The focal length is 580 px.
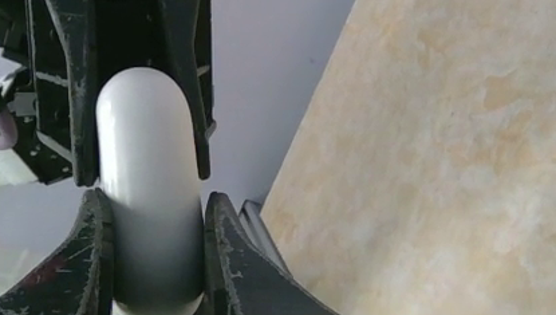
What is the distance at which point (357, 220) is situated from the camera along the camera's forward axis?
1.765 ft

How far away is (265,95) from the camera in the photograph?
78.3 cm

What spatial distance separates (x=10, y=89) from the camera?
0.33m

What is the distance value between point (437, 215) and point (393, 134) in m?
0.11

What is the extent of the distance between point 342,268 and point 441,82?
18.2 cm

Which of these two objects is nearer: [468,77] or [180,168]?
[180,168]

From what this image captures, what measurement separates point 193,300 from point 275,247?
1.821ft

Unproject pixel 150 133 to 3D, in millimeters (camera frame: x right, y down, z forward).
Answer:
(-30, -6, 134)

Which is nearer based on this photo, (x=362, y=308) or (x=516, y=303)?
(x=516, y=303)

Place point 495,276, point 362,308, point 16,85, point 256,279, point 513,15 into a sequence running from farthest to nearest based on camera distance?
point 362,308, point 513,15, point 495,276, point 16,85, point 256,279

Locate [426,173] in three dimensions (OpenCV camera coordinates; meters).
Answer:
(0.111, 0.012, 0.468)

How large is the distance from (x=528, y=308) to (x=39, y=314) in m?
0.32

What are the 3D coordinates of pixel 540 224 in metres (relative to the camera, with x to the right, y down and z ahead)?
(0.145, 0.037, 0.354)

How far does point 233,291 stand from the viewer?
0.282ft

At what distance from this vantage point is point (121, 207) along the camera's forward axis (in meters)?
0.13

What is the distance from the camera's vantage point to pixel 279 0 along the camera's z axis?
0.75 metres

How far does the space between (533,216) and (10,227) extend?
641 millimetres

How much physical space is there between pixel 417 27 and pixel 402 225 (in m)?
0.20

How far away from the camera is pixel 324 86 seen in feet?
2.33

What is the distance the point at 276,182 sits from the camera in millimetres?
752

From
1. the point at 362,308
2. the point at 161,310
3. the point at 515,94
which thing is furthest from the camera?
the point at 362,308

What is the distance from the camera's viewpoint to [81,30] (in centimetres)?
16.8

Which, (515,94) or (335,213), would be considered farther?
(335,213)
